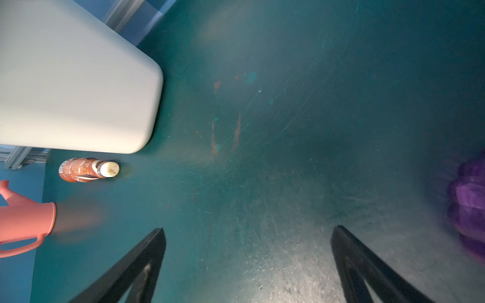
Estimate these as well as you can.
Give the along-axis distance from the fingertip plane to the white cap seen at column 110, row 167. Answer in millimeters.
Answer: 256 mm.
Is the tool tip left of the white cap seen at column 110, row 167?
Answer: no
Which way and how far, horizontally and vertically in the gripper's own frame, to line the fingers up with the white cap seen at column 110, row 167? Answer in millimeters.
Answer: Left 297 mm and down 138 mm.
